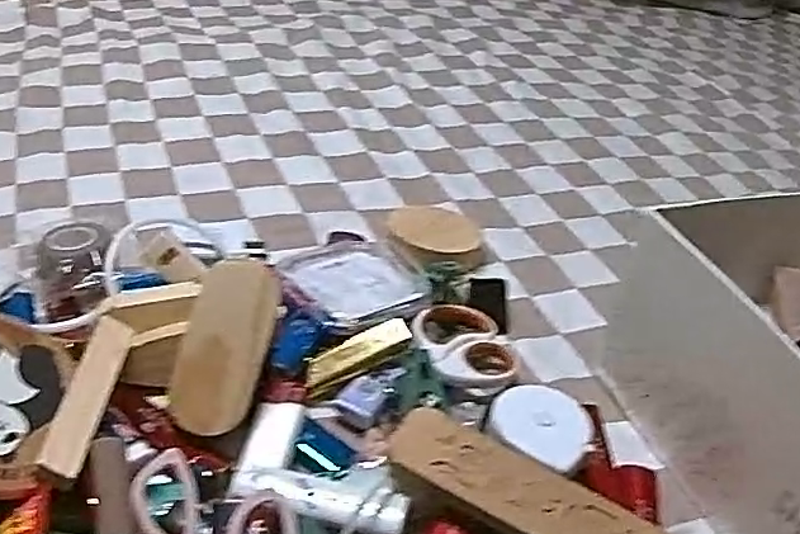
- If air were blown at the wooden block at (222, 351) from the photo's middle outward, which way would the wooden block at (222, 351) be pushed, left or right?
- Left
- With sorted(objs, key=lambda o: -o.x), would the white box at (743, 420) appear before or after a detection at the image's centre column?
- Before
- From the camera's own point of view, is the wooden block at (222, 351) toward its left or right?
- Left
